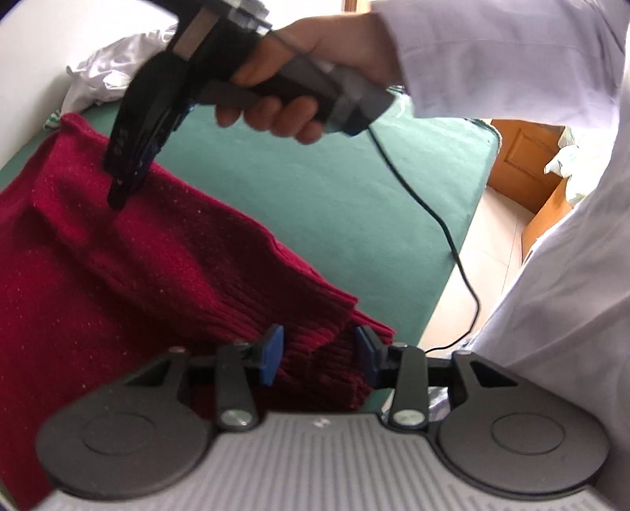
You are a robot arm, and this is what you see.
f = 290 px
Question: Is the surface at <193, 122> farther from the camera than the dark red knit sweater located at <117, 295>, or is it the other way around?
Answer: surface at <193, 122>

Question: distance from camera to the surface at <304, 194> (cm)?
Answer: 24.6

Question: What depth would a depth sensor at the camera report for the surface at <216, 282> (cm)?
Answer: 17.6

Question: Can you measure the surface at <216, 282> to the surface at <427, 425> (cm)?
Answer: 15.2

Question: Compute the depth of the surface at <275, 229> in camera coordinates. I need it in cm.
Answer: 22.5

